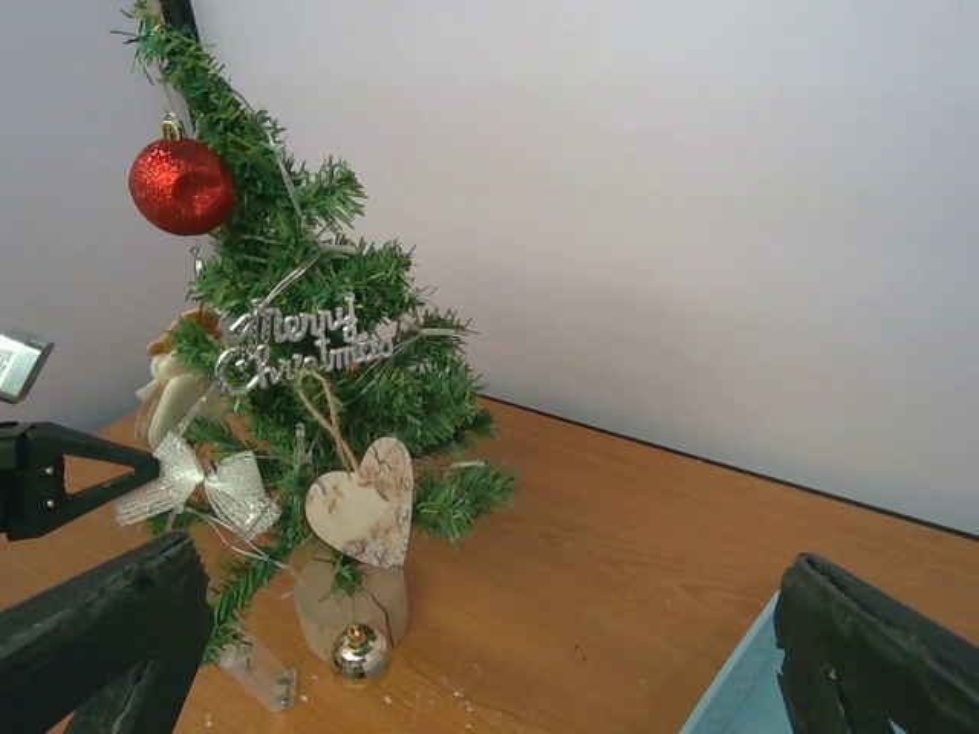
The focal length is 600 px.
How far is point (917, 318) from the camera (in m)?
0.563
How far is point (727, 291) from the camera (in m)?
0.638
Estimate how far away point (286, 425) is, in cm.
38.3
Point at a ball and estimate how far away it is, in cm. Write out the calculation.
Position in the image: (181, 184)
Opposite edges: (181, 139), (181, 234)
Apparent size = 234 − 139 = 95 px
Actual size ≈ 4.6 cm
Depth = focal length × actual size ÷ apparent size = 600 × 4.6 ÷ 95 = 29.1 cm
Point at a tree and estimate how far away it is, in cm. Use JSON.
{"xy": [416, 396], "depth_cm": 37.2}
